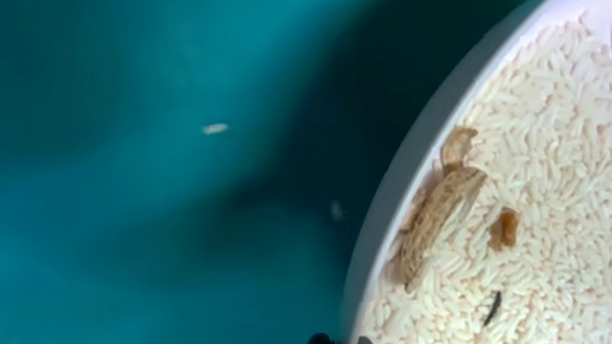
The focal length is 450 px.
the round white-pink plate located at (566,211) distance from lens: 12.5 cm
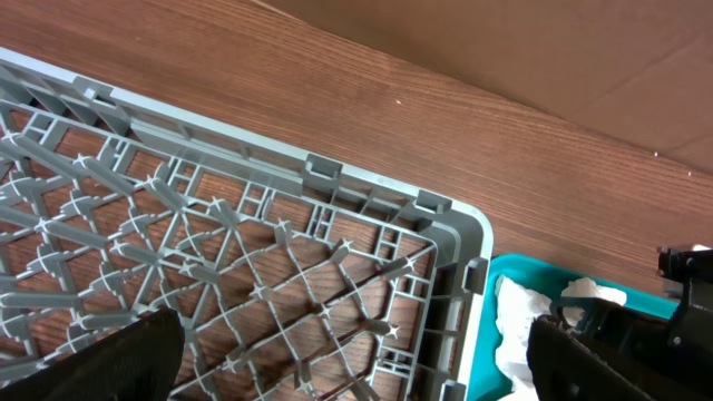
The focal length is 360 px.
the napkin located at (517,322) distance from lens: 36.7 cm
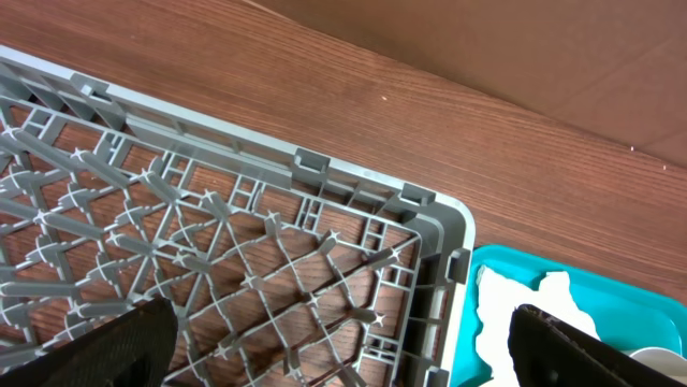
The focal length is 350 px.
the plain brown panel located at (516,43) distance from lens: 37.8 cm
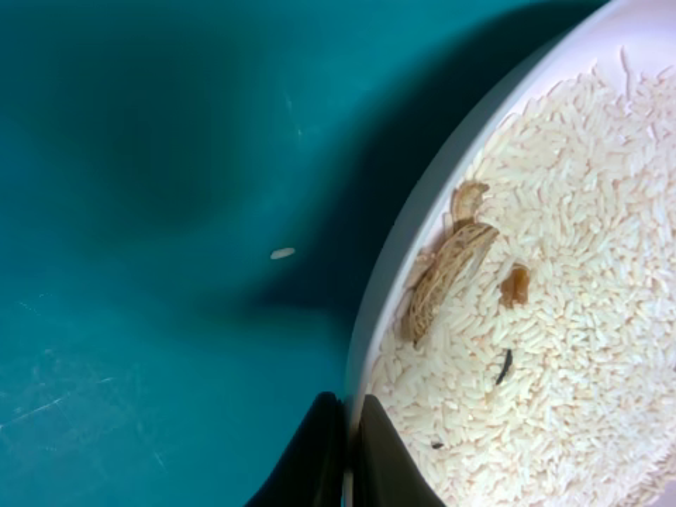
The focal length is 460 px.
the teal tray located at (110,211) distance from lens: 10.4 cm
